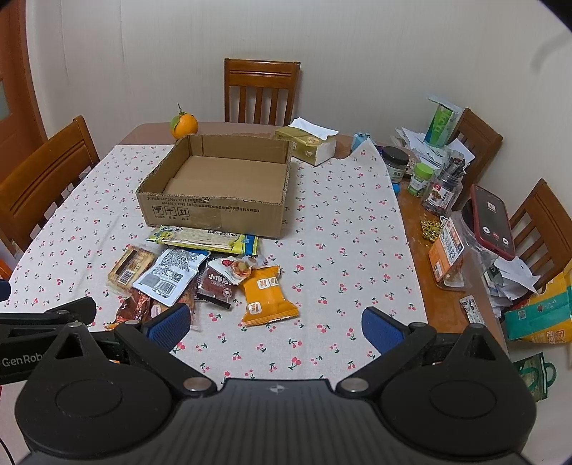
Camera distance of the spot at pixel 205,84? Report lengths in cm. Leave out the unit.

127.1

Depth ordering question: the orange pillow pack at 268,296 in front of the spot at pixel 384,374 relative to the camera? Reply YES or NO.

NO

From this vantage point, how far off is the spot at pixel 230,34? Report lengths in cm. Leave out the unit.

105.6

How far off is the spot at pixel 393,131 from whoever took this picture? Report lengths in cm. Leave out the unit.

138.1

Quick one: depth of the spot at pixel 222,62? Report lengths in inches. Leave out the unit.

46.2

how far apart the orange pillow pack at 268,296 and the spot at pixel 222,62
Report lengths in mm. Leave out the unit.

1368

